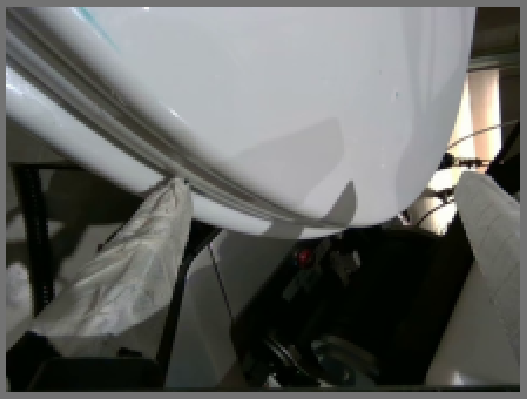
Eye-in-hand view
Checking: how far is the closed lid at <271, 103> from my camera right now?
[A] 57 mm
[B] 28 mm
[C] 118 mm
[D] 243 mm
C
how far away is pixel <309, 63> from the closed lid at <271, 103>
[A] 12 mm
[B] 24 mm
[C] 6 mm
B
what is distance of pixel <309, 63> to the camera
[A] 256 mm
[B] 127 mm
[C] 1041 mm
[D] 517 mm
B
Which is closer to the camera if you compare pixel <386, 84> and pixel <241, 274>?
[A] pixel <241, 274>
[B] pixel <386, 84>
B
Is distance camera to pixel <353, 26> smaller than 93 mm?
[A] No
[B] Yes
A
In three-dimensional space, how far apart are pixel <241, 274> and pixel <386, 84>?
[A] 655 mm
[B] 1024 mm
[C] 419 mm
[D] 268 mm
D
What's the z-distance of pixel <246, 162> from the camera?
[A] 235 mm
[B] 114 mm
B
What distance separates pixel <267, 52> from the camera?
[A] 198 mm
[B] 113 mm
B
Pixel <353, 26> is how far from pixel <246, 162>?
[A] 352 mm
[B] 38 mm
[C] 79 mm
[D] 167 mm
C
